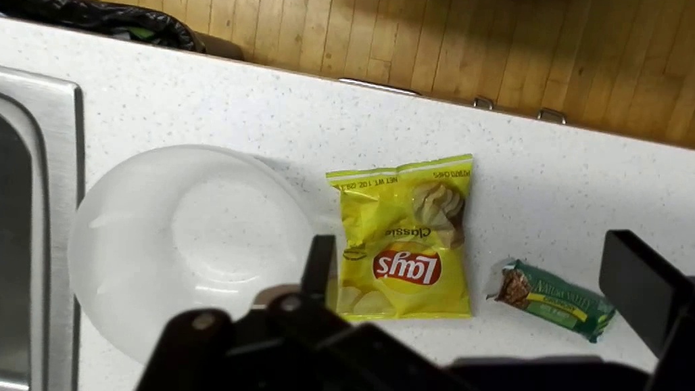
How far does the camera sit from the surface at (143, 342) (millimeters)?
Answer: 444 millimetres or so.
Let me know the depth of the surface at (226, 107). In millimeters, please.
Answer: Close to 447 millimetres.
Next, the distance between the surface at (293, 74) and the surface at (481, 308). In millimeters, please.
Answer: Roughly 294 millimetres in a straight line.
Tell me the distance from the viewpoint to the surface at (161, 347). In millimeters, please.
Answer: Maybe 103 millimetres.
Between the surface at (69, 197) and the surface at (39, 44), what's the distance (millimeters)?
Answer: They're about 131 millimetres apart.
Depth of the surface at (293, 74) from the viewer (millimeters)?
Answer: About 435 millimetres.
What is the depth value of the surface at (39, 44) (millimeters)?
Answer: Maybe 430 millimetres.
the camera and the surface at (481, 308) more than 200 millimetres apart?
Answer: yes
